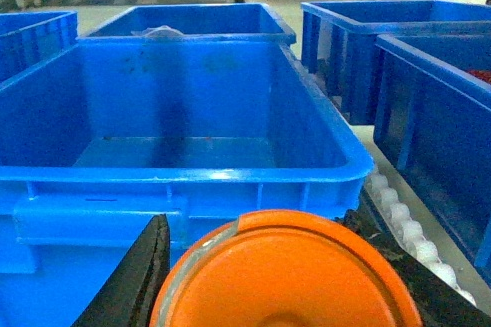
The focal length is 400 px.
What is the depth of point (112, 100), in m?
0.64
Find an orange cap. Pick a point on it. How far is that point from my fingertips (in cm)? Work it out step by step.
Where the fingertips would meet: at (231, 251), depth ≈ 10.1 cm
Orange cap: at (287, 307), depth ≈ 6.4 cm
Ahead = object depth − fingertip depth = 6.4 − 10.1 = -3.7 cm
Right of the fingertips ≈ 0.6 cm
Down from the fingertips ≈ 0.1 cm
Straight-line distance = √(ahead² + right² + down²) = √((-3.7)² + 0.6² + 0.1²) = 3.7 cm
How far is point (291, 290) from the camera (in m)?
0.07
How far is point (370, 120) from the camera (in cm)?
66.3
